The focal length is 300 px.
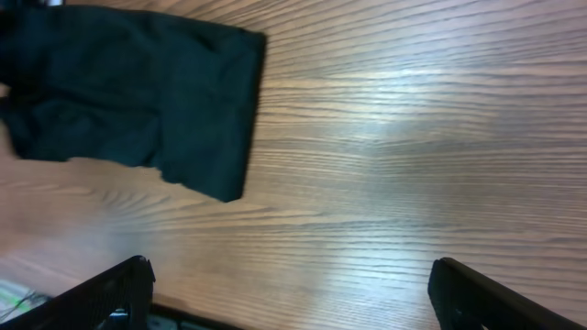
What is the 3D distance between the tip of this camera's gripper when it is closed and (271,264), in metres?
0.34

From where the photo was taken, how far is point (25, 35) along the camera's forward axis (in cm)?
46.7

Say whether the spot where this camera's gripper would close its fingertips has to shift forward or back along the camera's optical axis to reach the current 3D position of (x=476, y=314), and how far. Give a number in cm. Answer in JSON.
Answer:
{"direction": "back", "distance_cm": 2.1}

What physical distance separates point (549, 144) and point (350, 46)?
21.1 centimetres

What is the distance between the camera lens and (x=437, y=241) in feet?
1.06

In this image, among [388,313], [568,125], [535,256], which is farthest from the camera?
[388,313]

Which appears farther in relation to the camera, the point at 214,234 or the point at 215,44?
the point at 214,234

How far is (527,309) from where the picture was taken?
61 millimetres

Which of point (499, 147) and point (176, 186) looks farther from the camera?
point (176, 186)

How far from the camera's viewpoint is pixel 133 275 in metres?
0.08

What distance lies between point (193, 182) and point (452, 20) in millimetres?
360

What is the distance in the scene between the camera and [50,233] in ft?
2.03

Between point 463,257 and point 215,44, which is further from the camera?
point 215,44

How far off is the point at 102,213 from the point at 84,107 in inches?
7.77

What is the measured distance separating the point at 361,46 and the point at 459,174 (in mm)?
169

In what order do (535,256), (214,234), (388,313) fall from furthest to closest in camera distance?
(214,234) → (388,313) → (535,256)

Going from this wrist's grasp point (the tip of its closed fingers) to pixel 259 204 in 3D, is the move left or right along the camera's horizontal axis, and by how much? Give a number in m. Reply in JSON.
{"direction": "left", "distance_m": 0.043}

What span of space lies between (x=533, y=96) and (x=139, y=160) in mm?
492

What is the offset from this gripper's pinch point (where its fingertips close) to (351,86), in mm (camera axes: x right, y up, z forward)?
(68, 120, 234)

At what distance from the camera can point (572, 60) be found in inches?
9.99

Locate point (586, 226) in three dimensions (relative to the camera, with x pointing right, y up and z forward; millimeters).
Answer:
(272, -58, 271)

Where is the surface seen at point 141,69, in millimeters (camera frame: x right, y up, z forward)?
(-212, 135, 420)

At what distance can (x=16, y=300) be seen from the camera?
744 millimetres

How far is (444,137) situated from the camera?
0.30 meters

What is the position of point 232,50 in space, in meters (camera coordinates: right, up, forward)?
(-0.071, 0.137, 0.361)

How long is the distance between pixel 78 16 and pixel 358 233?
1.651 ft

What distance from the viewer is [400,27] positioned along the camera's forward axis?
299mm
